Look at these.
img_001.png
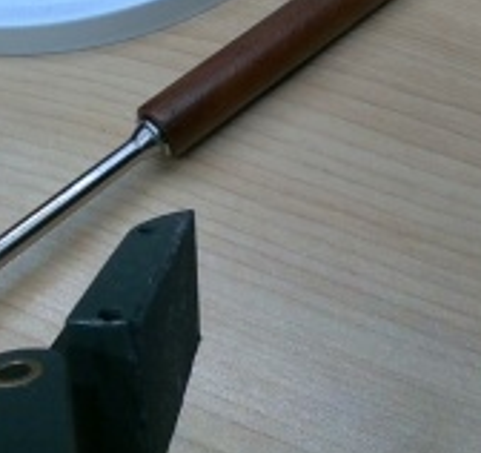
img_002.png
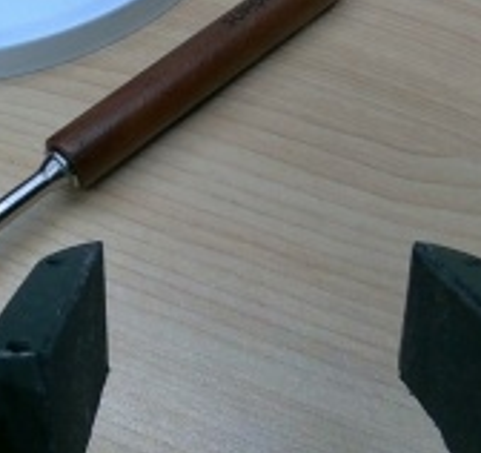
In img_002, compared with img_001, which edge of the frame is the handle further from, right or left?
Right
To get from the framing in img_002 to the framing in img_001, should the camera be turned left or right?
Left
